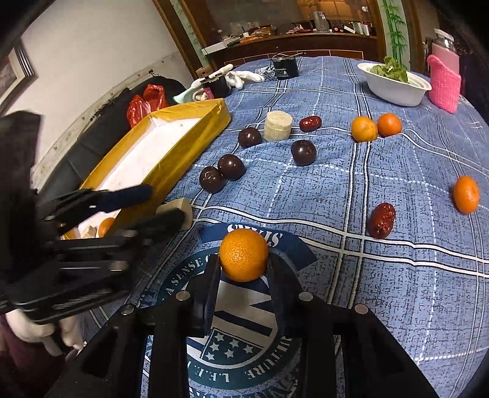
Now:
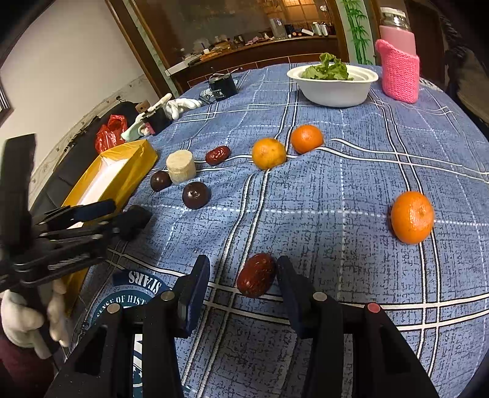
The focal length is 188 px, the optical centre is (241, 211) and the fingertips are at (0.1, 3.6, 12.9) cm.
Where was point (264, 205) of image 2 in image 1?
[368, 170]
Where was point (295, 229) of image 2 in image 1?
[398, 191]
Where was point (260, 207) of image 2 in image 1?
[365, 171]
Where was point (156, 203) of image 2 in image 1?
[250, 157]
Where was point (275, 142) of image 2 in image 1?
[371, 121]
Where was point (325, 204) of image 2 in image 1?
[412, 176]
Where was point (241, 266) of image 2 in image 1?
[364, 217]
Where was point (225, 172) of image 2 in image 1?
[324, 138]
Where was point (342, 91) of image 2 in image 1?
[405, 92]
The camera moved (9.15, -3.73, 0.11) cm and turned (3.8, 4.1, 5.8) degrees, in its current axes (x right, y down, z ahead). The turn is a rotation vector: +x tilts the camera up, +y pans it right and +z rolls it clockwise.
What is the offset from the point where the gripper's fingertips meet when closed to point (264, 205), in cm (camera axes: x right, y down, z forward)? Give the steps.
In image 1: (368, 170)
Lens distortion: too large to triangulate
Estimated depth ~ 16.0 cm
Right of the camera = (x - centre x) * depth / focal length = (264 - 241) * 16.0 / 188 = 2.0 cm
Down from the camera = (y - centre y) * depth / focal length = (205 - 211) * 16.0 / 188 = -0.5 cm
Offset = (right, down, depth) - fingertips = (2.0, -0.5, 16.0) - (0.1, 3.6, 12.9) = (1.9, -4.1, 3.1) cm
Would the fingertips close on that exact spot? no
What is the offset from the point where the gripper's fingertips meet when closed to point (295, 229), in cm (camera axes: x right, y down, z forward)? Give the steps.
In image 1: (398, 191)
Lens distortion: too large to triangulate
Estimated depth ~ 13.7 cm
Right of the camera ~ 4.1 cm
Down from the camera ~ 1.4 cm
Offset = (right, down, depth) - fingertips = (4.1, 1.4, 13.7) - (0.1, 3.6, 12.9) = (4.0, -2.2, 0.8) cm
Would the fingertips close on that exact spot? no
